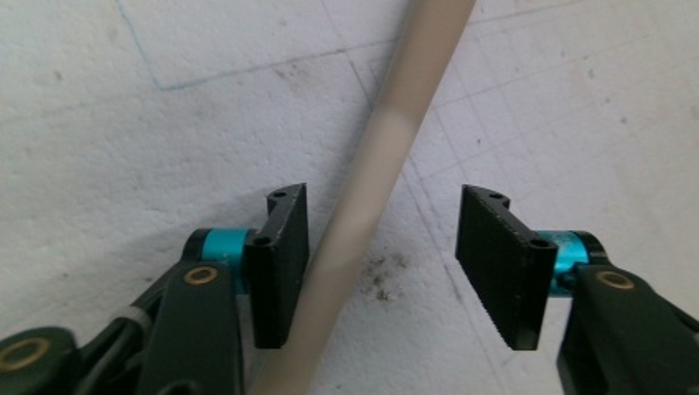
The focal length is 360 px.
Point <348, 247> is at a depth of 9 centimetres.
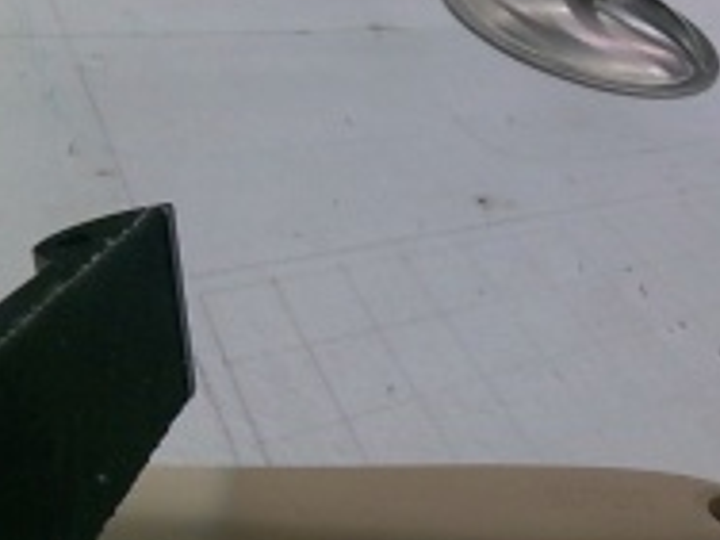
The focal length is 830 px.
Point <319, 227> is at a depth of 25 centimetres.
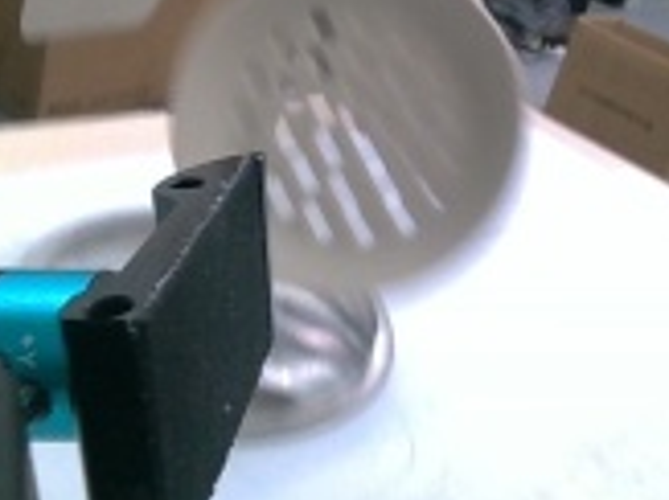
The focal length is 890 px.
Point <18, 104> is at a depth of 180 centimetres.
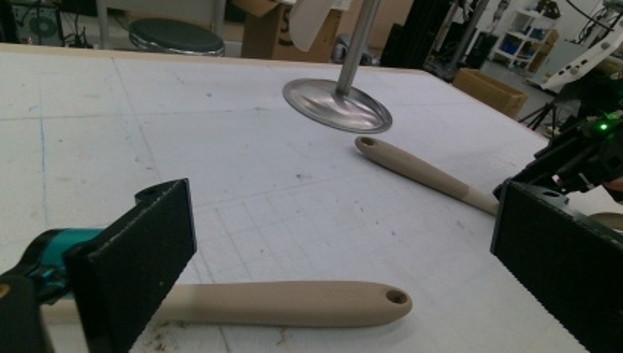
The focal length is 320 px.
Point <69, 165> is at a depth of 21 centimetres.
